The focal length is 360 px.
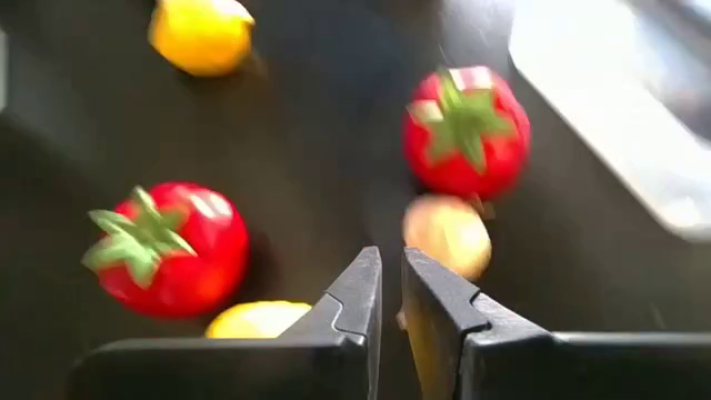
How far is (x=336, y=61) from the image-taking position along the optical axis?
28.0 centimetres

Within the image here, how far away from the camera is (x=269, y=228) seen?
9.00 inches

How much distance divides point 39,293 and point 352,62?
26.1 centimetres

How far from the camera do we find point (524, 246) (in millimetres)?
213

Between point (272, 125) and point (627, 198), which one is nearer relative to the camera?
point (627, 198)

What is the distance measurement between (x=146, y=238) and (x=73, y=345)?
10.4cm

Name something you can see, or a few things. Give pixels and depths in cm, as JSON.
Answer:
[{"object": "tomato", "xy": [464, 131], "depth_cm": 17.7}, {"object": "garlic bulb", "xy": [447, 232], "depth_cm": 17.9}]

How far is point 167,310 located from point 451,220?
14.4 cm

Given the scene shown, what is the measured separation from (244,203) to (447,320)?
0.640ft

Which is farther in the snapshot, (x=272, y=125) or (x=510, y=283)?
(x=272, y=125)

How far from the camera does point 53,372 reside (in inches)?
8.00

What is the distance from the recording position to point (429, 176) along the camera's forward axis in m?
0.193

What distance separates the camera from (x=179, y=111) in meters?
0.272

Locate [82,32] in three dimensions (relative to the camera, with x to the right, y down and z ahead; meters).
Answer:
(-0.248, -0.149, 0.316)

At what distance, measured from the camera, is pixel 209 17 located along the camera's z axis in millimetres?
249

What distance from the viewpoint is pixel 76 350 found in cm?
20.7

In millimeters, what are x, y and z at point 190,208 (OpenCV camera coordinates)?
(-84, 4, 176)

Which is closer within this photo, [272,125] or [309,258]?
[309,258]
